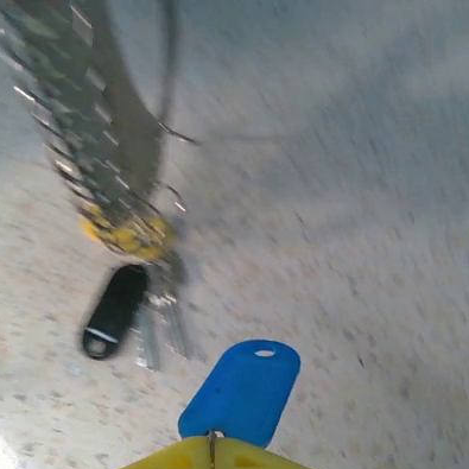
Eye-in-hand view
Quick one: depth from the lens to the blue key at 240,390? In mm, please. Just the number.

112

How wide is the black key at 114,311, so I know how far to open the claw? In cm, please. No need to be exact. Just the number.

2

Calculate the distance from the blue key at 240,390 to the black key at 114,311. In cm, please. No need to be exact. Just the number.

12

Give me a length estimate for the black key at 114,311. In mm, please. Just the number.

48

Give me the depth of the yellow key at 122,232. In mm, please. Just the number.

198

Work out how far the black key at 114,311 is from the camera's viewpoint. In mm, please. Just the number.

217

